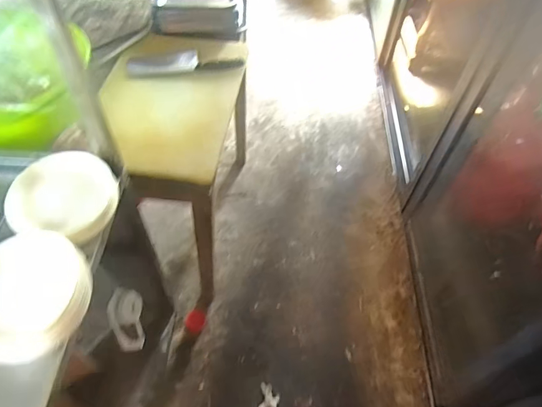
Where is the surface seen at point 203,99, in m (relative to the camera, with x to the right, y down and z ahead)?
(-0.170, -0.258, 0.978)

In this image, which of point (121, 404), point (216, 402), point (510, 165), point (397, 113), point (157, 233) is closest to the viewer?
point (121, 404)

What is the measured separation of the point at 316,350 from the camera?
53.32 inches

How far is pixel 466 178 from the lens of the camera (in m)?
1.471

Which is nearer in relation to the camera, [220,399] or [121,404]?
[121,404]

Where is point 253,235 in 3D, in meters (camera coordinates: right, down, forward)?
(-0.071, 0.124, 1.572)

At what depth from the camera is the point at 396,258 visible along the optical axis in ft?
5.009

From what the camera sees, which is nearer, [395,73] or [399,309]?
[399,309]

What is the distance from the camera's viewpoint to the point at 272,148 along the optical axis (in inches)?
73.00

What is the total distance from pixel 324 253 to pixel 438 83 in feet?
4.537

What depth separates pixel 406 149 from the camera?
6.105 ft

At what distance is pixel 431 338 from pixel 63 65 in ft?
4.249

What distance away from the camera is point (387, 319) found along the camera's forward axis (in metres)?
1.413

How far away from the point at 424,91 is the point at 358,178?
0.731 meters

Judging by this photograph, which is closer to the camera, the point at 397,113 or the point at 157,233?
the point at 157,233

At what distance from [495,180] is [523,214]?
5.38 inches

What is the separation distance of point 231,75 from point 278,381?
0.942 m

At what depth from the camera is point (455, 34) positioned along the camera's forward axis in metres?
2.150

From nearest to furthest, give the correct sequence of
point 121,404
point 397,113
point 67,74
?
1. point 67,74
2. point 121,404
3. point 397,113

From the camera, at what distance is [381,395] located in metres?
1.234

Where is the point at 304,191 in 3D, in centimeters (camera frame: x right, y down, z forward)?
(14.0, -5.0, 173.6)

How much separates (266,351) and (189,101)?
0.851 meters

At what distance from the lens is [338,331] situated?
139.4cm
